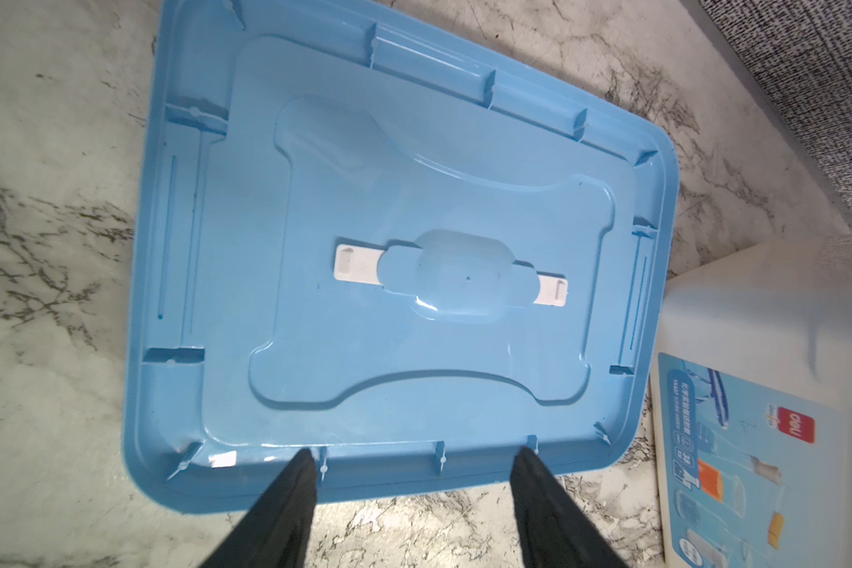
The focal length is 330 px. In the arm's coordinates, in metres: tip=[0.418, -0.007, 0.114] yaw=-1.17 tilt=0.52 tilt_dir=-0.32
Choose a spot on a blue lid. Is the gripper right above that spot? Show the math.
Blue lid: at (406, 215)
Where the gripper would land: (344, 359)
Gap right in the picture ≈ 0.037 m
Gap up in the picture ≈ 0.078 m
Picture right, in the arm's axes = (cos(yaw), sin(yaw)) = (cos(-1.17), sin(-1.17)) = (0.390, -0.921)
Picture up, in the arm's axes = (-sin(yaw), cos(yaw)) = (0.921, 0.390)
Move = gap right × picture right + gap up × picture up = 0.037 × (0.390, -0.921) + 0.078 × (0.921, 0.390) = (0.086, -0.004) m
New position = tip + move = (0.418, -0.007) + (0.086, -0.004) = (0.504, -0.011) m
Length of the move = √(0.086² + (-0.004)²) = 0.086 m
Lined up (within 0.02 m)? 0.086 ≥ 0.02, so no
